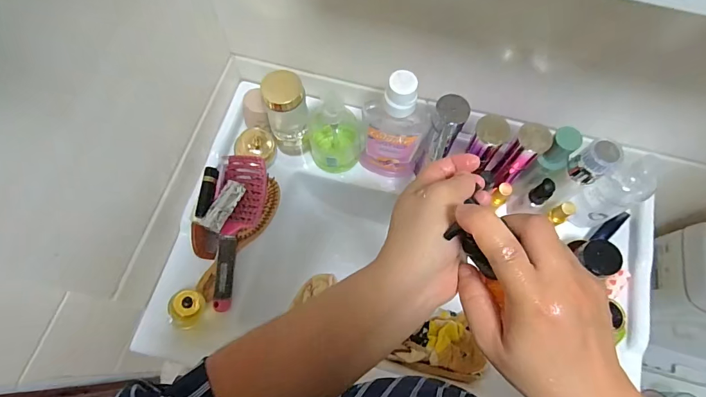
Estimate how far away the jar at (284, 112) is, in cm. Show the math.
Opposite edges: (277, 70), (298, 155)
Real size ~ 13.9 cm
Size in the image = sqrt((298 - 277)**2 + (155 - 70)**2) = 88 px
Focal length ~ 380 px
Depth = focal length * real size / size in the image = 380 * 13.9 / 88 = 60.0 cm
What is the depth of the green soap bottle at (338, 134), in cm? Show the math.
Opposite edges: (333, 95), (333, 173)
Real size ~ 12.4 cm
Size in the image = 173 - 95 = 78 px
Depth = focal length * real size / size in the image = 380 * 12.4 / 78 = 60.4 cm
